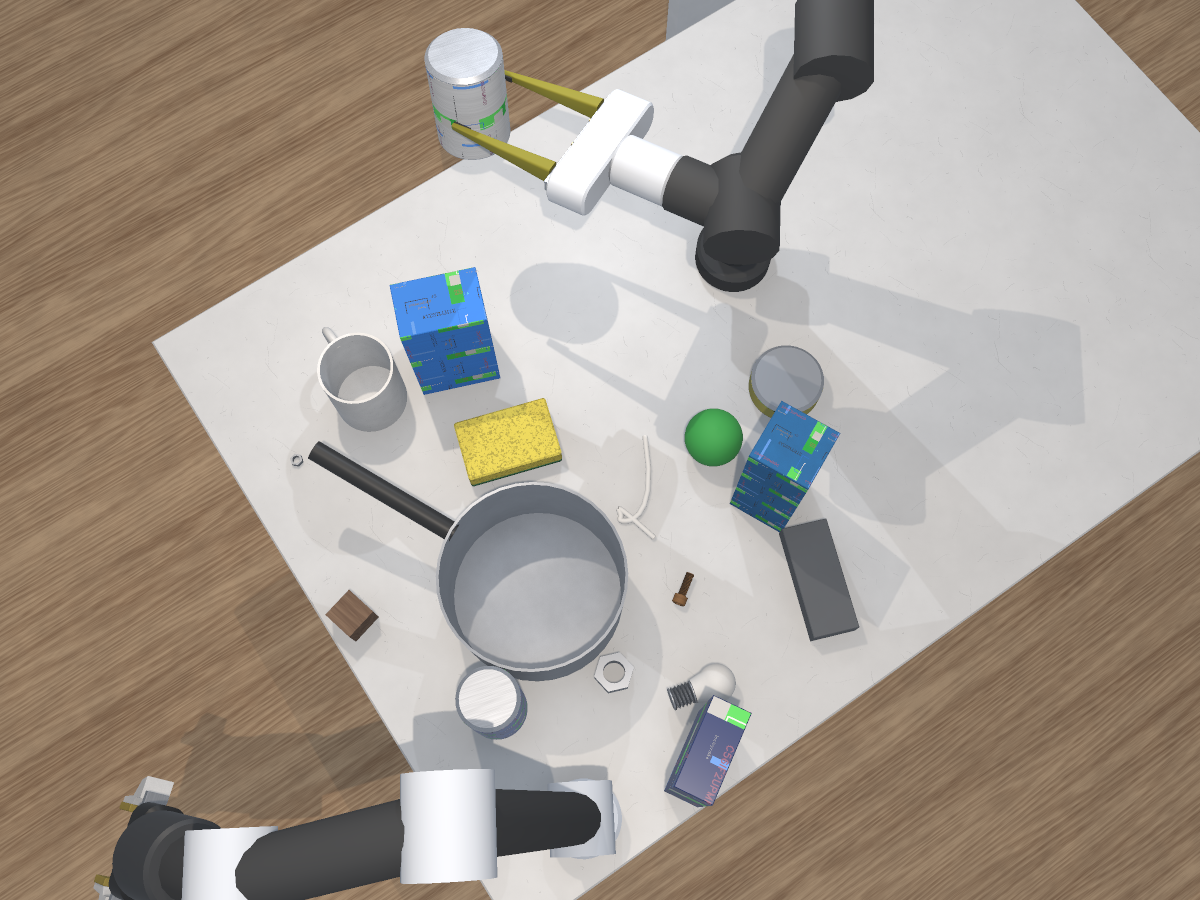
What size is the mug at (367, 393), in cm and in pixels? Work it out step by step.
True size ≈ 11.4 cm
Opposite edges: (339, 337), (384, 427)
Size in pixels = √((384 - 339)² + (427 - 337)²) = 101 px
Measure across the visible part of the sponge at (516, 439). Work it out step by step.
True size ≈ 11.0 cm
Opposite edges: (462, 455), (554, 429)
Size in pixels = √((554 - 462)² + (455 - 429)²) = 96 px
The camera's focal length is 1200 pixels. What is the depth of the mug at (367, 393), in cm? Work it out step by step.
Distance = focal length × true size / size in pixels = 1200 × 11.4 / 101 = 135.4 cm
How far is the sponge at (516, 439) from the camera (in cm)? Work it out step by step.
Distance = focal length × true size / size in pixels = 1200 × 11.0 / 96 = 137.5 cm
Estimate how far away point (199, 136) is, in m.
2.357
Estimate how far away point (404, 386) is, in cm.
140.8
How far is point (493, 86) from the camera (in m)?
1.136
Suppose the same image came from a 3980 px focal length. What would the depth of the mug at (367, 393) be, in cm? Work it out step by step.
Distance = focal length × true size / size in pixels = 3980 × 11.4 / 101 = 449.2 cm
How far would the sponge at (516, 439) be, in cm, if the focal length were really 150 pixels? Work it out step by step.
Distance = focal length × true size / size in pixels = 150 × 11.0 / 96 = 17.2 cm
